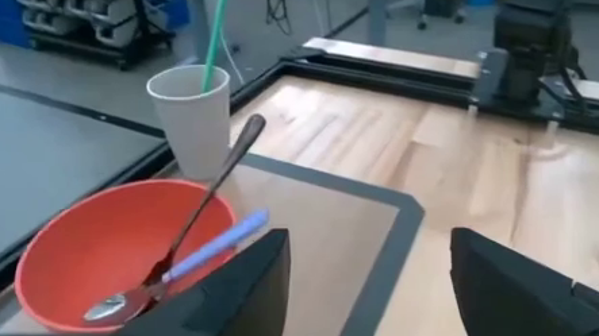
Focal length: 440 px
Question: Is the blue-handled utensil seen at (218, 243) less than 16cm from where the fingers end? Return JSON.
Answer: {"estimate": false}

